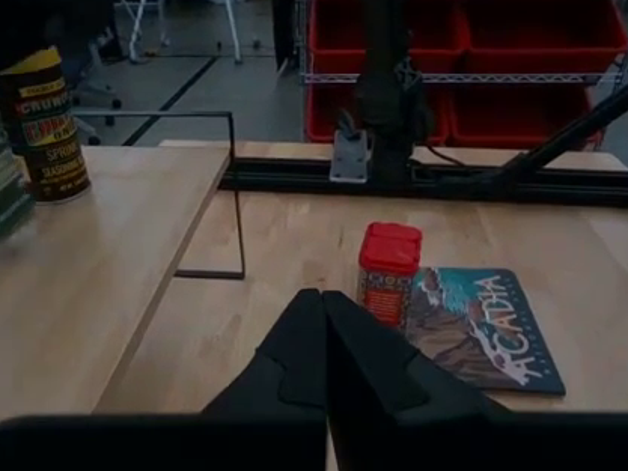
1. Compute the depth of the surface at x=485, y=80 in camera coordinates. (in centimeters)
194.1 centimeters
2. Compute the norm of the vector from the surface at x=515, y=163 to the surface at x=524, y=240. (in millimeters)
133 millimeters
